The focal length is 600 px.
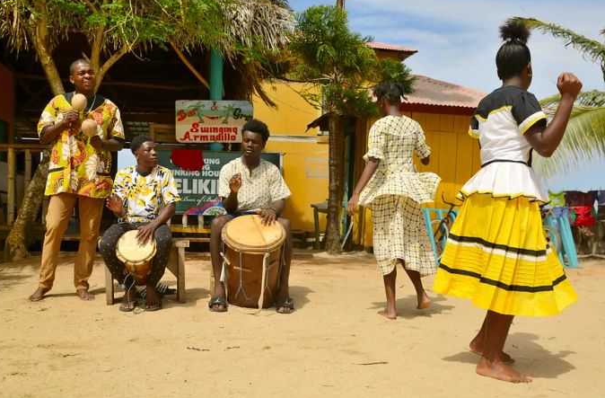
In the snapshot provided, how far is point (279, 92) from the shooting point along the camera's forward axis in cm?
1672

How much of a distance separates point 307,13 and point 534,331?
5893 millimetres

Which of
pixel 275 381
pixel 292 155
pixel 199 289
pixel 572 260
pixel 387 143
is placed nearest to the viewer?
pixel 275 381

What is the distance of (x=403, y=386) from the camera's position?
2.76 meters

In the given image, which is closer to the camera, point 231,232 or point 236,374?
point 236,374

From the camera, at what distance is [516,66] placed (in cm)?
293

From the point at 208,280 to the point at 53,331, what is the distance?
221cm

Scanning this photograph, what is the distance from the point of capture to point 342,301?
16.3 feet

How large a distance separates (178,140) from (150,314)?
5.32 meters

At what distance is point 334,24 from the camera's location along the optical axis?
27.7ft

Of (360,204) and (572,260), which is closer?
(360,204)

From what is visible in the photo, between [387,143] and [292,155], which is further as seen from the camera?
[292,155]

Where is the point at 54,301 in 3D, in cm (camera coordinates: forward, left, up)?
(463, 193, -80)

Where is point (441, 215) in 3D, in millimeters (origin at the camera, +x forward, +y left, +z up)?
(8563, -1994, -232)

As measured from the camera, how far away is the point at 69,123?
4.48m

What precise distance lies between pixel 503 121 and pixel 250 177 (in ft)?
7.48

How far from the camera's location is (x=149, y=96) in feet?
41.4

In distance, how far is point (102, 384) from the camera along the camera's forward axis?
273 cm

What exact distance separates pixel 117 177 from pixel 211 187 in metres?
4.06

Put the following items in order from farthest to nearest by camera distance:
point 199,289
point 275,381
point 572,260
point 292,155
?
point 292,155, point 572,260, point 199,289, point 275,381

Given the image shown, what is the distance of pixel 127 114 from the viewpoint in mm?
13499

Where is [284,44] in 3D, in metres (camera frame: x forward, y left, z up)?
(8.98, 0.26, 2.33)

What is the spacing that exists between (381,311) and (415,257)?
1.71ft
